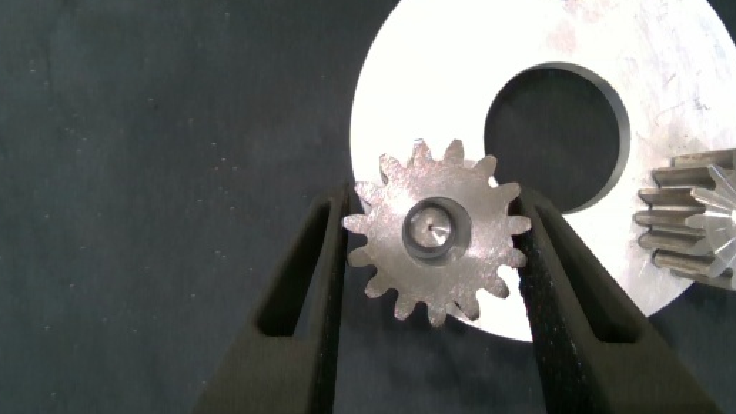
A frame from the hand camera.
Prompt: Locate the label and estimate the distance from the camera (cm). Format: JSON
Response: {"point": null, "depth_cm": null}

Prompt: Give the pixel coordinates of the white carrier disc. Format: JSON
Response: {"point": [675, 73]}

